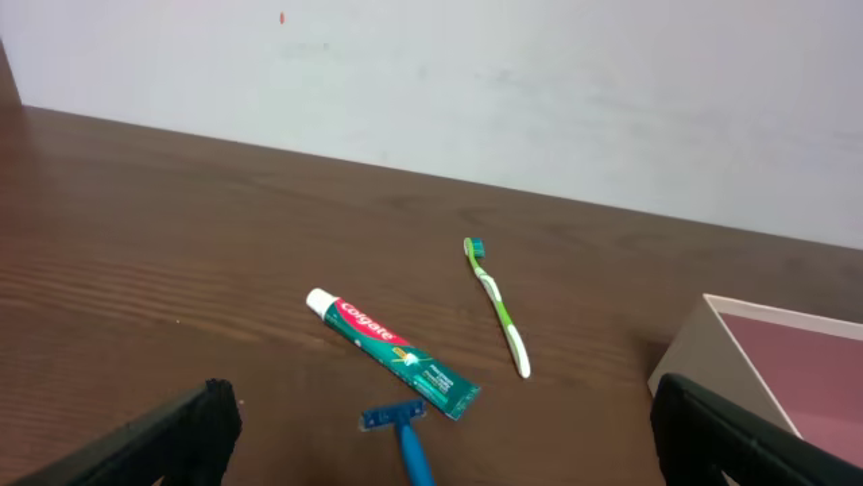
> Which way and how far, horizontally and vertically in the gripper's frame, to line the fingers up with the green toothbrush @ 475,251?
Move the gripper 0.040 m right and 0.132 m down.
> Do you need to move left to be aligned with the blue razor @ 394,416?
yes
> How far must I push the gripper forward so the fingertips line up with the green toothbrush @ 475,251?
Approx. 0.328 m.
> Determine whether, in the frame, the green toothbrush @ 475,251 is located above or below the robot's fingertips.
In the frame, the green toothbrush @ 475,251 is above the robot's fingertips.
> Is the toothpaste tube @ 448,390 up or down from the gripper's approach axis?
To aim directly at the toothpaste tube @ 448,390, the end effector must shift, in its own frame, down.
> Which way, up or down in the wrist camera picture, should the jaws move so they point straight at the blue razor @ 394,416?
It's down.
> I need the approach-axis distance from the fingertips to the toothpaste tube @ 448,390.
Estimated 0.148 m.
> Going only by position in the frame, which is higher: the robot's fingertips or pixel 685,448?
The robot's fingertips are higher in the frame.
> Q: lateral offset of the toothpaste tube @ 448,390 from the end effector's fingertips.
Roughly 0.009 m right.
